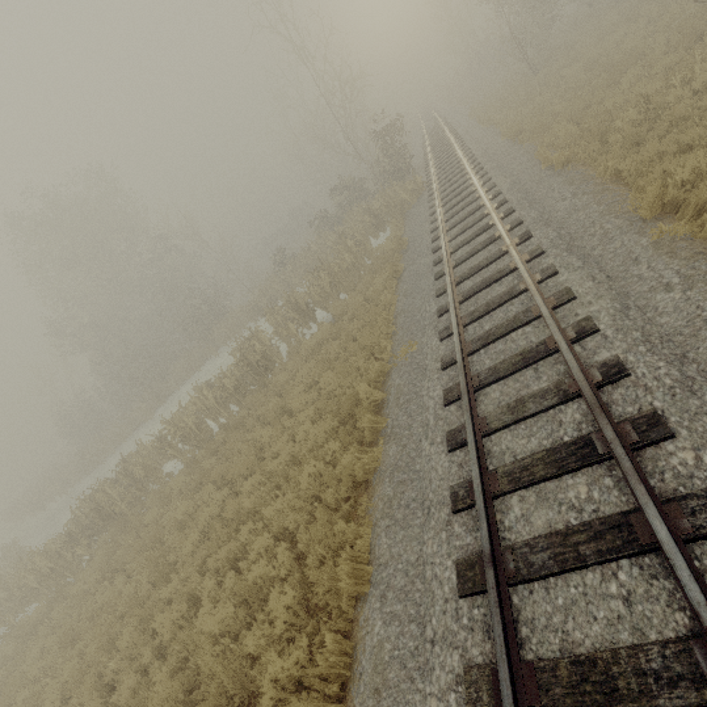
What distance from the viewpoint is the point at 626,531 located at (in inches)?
154

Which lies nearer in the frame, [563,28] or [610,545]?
[610,545]

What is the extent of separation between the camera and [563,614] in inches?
150

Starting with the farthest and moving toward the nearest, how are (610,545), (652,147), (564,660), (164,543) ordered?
1. (164,543)
2. (652,147)
3. (610,545)
4. (564,660)

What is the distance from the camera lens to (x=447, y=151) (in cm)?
2387

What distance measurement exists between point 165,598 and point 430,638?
313 inches

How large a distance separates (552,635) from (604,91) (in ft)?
54.0

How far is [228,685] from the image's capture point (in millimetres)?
6054

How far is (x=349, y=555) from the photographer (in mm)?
6248

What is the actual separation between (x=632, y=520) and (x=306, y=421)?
7.66m

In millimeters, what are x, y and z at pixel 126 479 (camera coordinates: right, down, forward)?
(-9838, 5434, 17660)

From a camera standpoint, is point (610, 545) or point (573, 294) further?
point (573, 294)

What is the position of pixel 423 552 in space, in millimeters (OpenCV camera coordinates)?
(875, 2557, 5463)

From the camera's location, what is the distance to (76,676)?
926cm

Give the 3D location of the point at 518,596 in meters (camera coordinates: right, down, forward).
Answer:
(1.59, 2.35, 4.18)

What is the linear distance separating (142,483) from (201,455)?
5.09m

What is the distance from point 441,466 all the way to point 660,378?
285cm

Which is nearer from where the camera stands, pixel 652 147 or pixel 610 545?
pixel 610 545

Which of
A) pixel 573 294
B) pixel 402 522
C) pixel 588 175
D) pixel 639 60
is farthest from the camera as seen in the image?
pixel 639 60

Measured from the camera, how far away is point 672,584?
3487 millimetres

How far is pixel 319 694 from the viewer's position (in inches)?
207

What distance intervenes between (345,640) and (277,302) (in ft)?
88.0
